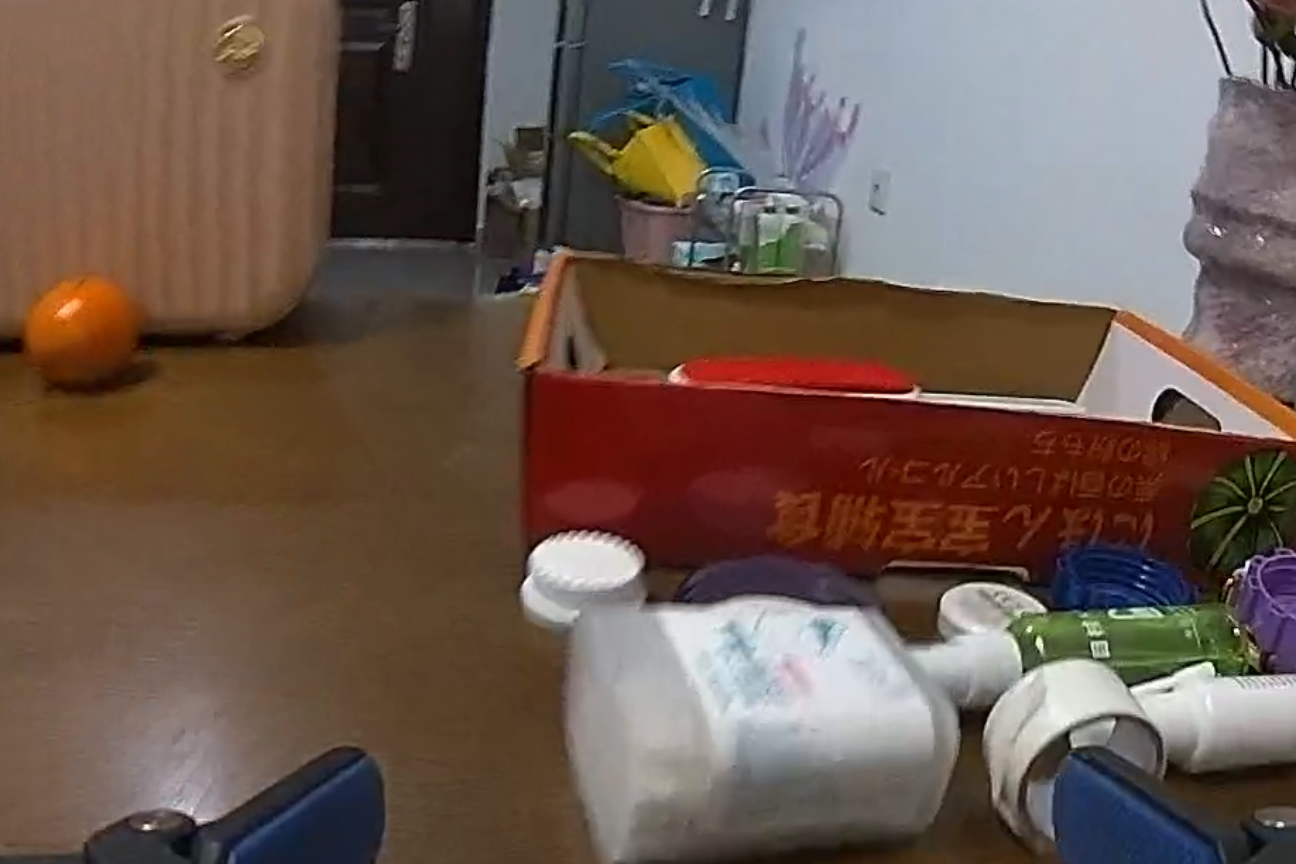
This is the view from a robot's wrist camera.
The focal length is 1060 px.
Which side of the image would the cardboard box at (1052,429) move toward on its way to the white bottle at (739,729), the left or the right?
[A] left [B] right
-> A
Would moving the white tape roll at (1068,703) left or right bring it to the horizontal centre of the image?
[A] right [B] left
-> B
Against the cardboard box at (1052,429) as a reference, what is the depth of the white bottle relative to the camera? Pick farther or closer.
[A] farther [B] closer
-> B
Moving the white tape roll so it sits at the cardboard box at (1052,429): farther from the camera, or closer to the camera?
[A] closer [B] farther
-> B
